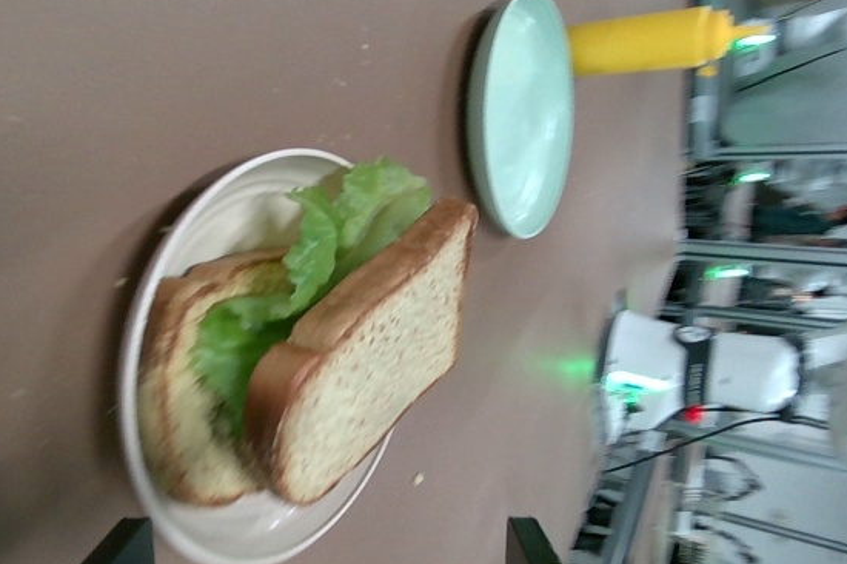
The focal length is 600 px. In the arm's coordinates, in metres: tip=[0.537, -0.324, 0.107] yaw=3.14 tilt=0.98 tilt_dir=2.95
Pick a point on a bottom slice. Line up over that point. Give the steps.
Bottom slice: at (182, 392)
Going straight down, the gripper lands at: (118, 439)
Gap right in the picture ≈ 0.028 m
Gap up in the picture ≈ 0.010 m
Picture right, in the arm's axes = (cos(yaw), sin(yaw)) = (cos(3.14), sin(3.14)) = (-1.000, 0.002)
Picture up, in the arm's axes = (-sin(yaw), cos(yaw)) = (-0.002, -1.000)
Move = gap right * picture right + gap up * picture up = 0.028 * (-1.000, 0.002) + 0.010 * (-0.002, -1.000) = (-0.028, -0.010) m
Goal = tip + move = (0.537, -0.324) + (-0.028, -0.010) = (0.509, -0.334) m
Distance to move = sqrt((-0.028)^2 + (-0.010)^2) = 0.030 m
Lined up before the move (within 0.02 m)? 0.030 >= 0.02, so no
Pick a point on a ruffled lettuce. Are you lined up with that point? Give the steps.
Ruffled lettuce: at (336, 228)
Going straight down, the gripper lands at: (118, 439)
Gap right in the picture ≈ 0.098 m
Gap up in the picture ≈ 0.069 m
Picture right, in the arm's axes = (cos(yaw), sin(yaw)) = (cos(3.14), sin(3.14)) = (-1.000, 0.002)
Picture up, in the arm's axes = (-sin(yaw), cos(yaw)) = (-0.002, -1.000)
Move = gap right * picture right + gap up * picture up = 0.098 * (-1.000, 0.002) + 0.069 * (-0.002, -1.000) = (-0.098, -0.069) m
Goal = tip + move = (0.537, -0.324) + (-0.098, -0.069) = (0.439, -0.393) m
Distance to move = sqrt((-0.098)^2 + (-0.069)^2) = 0.120 m
Lined up (within 0.02 m)? 0.120 >= 0.02, so no
